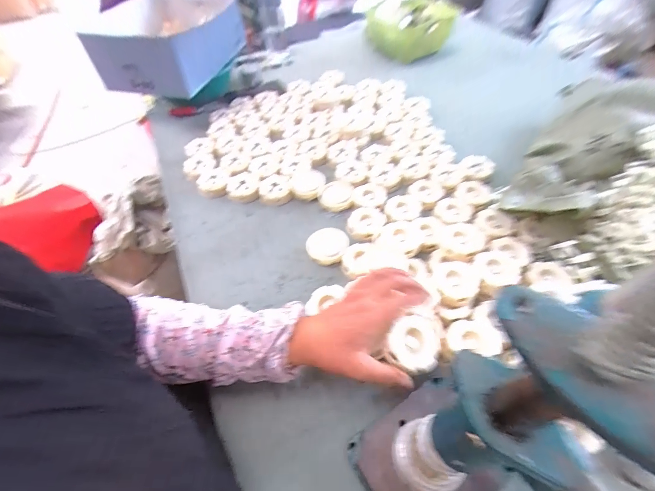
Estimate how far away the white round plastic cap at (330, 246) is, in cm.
50.4
